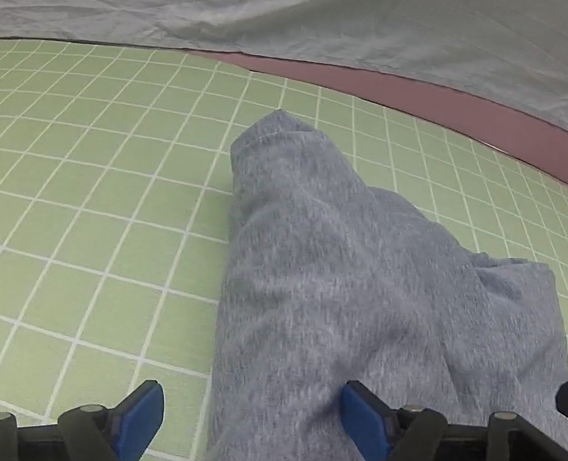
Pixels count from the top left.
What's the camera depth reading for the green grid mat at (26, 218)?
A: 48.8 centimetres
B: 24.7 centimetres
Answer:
B
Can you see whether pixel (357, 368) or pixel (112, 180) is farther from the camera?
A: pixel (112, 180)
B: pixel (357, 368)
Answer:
A
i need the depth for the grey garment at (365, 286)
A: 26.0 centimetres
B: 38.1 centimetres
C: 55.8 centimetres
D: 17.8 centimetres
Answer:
D
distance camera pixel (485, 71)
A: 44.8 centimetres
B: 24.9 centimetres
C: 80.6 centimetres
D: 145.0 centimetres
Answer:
A
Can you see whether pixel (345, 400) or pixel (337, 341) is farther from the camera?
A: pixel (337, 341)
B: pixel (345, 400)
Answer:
A
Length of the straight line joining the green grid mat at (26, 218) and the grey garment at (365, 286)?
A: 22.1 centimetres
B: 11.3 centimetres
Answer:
A
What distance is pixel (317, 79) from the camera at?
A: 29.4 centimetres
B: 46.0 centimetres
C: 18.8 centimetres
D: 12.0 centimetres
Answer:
B
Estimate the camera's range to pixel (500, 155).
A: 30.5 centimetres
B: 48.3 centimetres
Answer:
B
